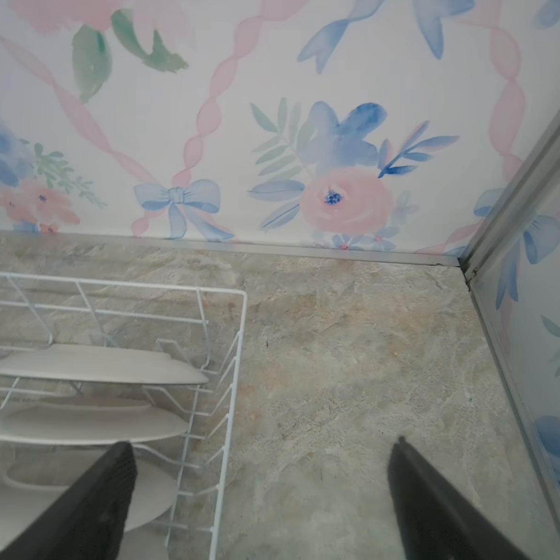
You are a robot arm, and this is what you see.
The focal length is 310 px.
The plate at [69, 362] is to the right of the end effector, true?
Nope
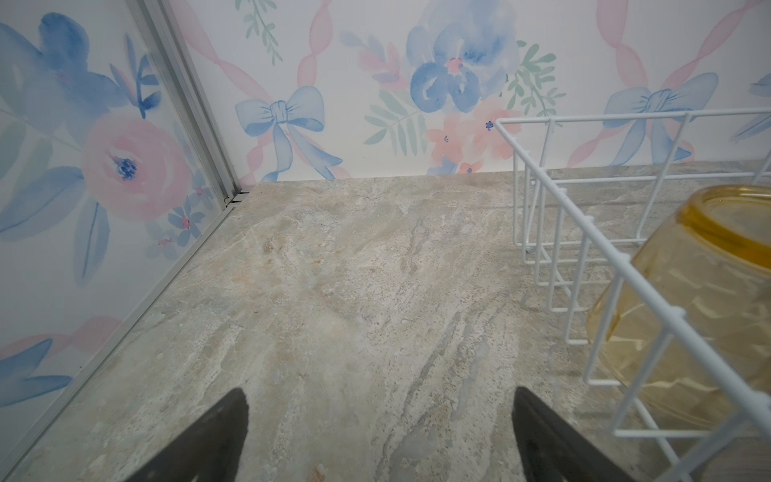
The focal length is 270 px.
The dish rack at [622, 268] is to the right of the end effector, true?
Yep
